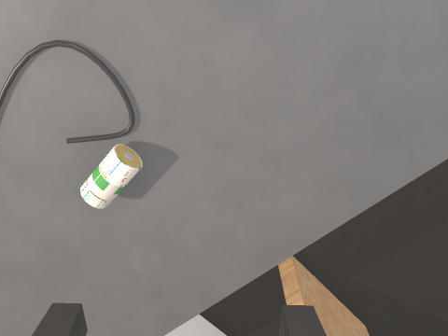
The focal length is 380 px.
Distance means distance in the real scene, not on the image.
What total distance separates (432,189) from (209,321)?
103.5 centimetres

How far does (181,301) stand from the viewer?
0.476 meters

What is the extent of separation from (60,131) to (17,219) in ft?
0.418

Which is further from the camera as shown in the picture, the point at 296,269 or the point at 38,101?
the point at 296,269

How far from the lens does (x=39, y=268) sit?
44.6 cm

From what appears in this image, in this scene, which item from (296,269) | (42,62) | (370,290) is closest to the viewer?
(42,62)

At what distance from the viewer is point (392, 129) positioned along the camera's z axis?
0.370 m

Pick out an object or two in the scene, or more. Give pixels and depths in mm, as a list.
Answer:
- battery [111,176]: 350 mm

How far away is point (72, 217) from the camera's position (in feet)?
1.350

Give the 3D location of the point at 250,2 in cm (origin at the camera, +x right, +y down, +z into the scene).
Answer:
(2.2, -13.7, 31.3)

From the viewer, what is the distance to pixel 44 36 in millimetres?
320

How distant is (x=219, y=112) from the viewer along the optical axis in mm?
357

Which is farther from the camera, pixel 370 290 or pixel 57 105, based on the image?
pixel 370 290

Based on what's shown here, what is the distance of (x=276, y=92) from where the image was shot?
1.148 feet

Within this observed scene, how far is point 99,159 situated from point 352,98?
0.253 meters

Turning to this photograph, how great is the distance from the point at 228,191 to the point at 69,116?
17.7 centimetres

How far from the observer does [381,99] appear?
1.167 ft

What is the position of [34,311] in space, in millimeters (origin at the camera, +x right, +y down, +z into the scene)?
(-248, 188, 481)
